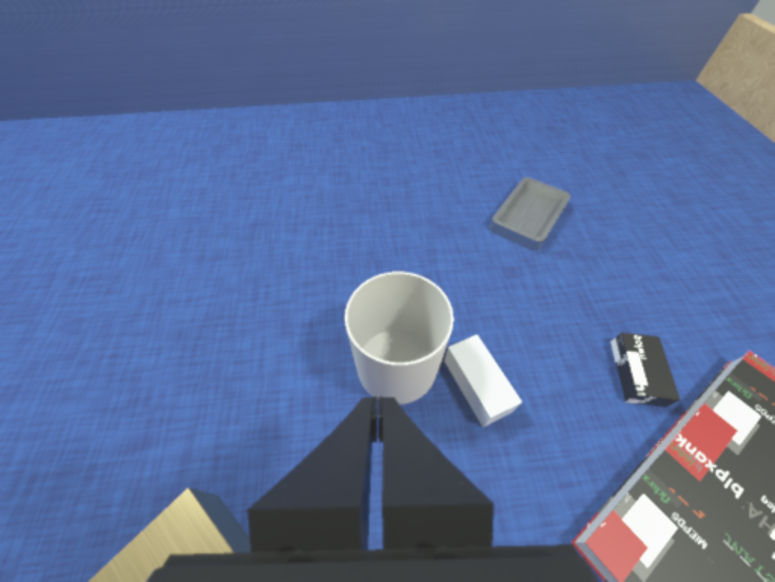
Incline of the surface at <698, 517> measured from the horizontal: 0°
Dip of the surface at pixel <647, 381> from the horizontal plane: 0°
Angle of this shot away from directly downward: 35°
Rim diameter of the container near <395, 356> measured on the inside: 8 cm
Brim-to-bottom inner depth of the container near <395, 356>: 9 cm
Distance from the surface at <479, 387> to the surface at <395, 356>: 9 cm
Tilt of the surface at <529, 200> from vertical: 90°
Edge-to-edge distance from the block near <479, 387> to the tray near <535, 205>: 16 cm
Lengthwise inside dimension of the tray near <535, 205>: 10 cm
